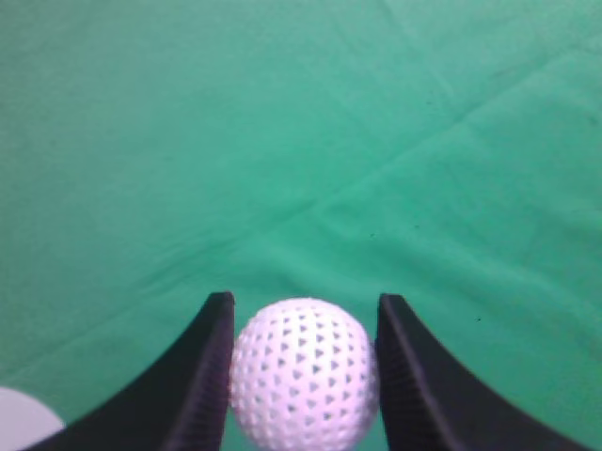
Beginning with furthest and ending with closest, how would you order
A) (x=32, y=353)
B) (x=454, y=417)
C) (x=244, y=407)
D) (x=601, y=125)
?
(x=32, y=353) → (x=601, y=125) → (x=244, y=407) → (x=454, y=417)

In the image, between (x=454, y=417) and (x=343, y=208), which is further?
(x=343, y=208)

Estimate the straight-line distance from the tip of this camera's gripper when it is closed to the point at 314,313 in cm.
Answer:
1.1

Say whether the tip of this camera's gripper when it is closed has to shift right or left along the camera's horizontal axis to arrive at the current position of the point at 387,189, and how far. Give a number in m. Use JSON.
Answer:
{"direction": "right", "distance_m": 0.049}

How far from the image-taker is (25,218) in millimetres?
289

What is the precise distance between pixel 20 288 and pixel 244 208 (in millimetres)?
149

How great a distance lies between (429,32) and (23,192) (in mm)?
265

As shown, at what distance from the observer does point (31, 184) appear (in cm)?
28.8

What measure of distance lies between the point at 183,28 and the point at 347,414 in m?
0.250

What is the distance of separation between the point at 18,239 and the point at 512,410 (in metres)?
0.301

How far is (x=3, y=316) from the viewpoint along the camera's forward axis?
0.954 ft

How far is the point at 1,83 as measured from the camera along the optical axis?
288 millimetres

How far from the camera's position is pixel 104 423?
0.065m

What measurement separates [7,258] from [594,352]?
35.6 cm

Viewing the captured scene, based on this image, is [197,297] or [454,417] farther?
[197,297]

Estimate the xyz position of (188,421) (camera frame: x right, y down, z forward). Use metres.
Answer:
(-0.016, 0.031, 0.067)

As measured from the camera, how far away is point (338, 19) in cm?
27.6

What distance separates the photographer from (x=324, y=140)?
27.7cm

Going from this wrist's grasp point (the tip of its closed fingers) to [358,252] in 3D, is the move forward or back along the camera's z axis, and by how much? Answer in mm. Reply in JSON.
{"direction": "forward", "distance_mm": 156}

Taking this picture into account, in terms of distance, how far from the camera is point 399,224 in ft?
0.902

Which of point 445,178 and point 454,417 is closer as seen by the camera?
point 454,417

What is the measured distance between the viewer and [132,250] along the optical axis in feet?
0.936

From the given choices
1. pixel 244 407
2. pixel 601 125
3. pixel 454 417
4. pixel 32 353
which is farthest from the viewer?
pixel 32 353

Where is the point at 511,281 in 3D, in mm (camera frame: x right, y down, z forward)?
(122, 42, 272)

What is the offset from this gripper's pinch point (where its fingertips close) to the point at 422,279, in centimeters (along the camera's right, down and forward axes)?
(7.0, 1.0, 15.4)

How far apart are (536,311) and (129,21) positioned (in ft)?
0.975

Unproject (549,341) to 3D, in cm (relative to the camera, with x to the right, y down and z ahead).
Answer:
(14.4, 7.7, 27.1)
